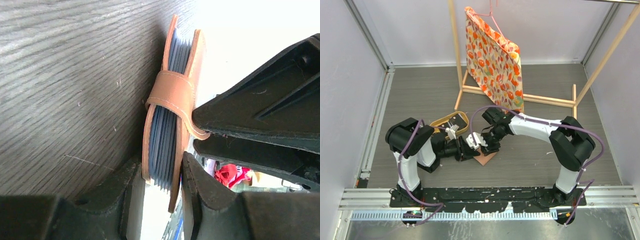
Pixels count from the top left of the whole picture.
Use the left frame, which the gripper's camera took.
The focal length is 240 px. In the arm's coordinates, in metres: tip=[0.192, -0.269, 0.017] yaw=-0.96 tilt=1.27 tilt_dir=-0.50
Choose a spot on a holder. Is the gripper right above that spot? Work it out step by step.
Holder: at (200, 62)
Where the gripper would land: (140, 150)
Gap right in the image ≈ 0.029 m
Gap up in the image ≈ 0.053 m
Image right, in the arm's axes = (cos(yaw), sin(yaw)) = (cos(-0.96), sin(-0.96)) = (0.574, -0.819)
Image up, in the arm's axes = (-sin(yaw), cos(yaw)) = (0.819, 0.574)
Move = gap right * image right + gap up * image up = 0.029 * (0.574, -0.819) + 0.053 * (0.819, 0.574) = (0.060, 0.007) m
New position = tip + move = (0.192, -0.269) + (0.060, 0.007) = (0.252, -0.262) m
Length of the move = sqrt(0.060^2 + 0.007^2) = 0.060 m
Lined up (within 0.02 m)? 0.060 >= 0.02, so no
